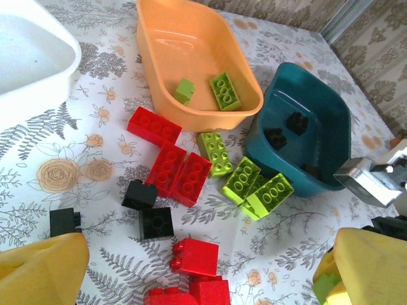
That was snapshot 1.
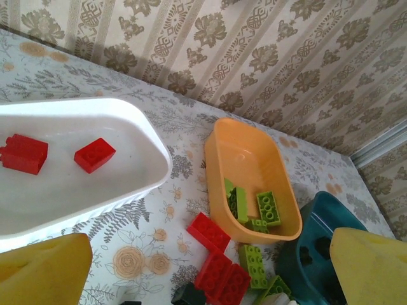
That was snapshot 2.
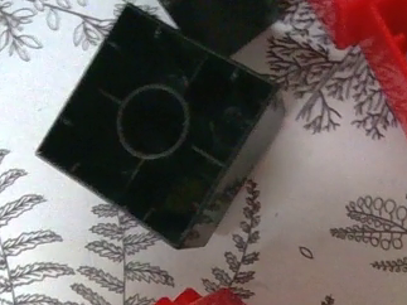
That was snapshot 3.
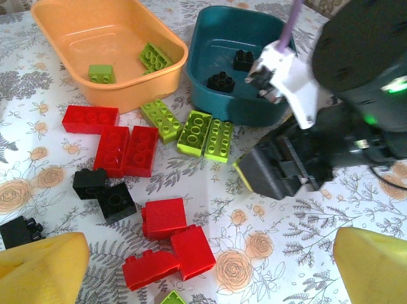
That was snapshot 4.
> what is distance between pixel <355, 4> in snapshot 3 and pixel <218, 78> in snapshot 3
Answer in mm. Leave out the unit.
25
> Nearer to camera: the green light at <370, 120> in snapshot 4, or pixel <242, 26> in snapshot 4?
green light at <370, 120> in snapshot 4
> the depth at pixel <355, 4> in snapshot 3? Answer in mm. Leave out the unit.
79
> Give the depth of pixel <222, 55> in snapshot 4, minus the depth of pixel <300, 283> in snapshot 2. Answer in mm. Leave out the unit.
97
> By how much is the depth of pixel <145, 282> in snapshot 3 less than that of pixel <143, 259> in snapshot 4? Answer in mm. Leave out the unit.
116
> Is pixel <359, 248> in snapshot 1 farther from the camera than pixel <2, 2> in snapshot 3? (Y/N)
N.
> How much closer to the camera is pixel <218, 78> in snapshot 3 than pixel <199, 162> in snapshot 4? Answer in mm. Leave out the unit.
241
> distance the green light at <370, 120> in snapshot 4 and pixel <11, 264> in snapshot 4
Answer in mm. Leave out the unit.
177
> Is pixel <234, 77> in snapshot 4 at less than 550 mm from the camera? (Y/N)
Y.
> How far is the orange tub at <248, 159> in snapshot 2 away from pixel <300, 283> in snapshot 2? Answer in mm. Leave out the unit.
267
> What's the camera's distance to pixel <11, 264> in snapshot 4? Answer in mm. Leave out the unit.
72
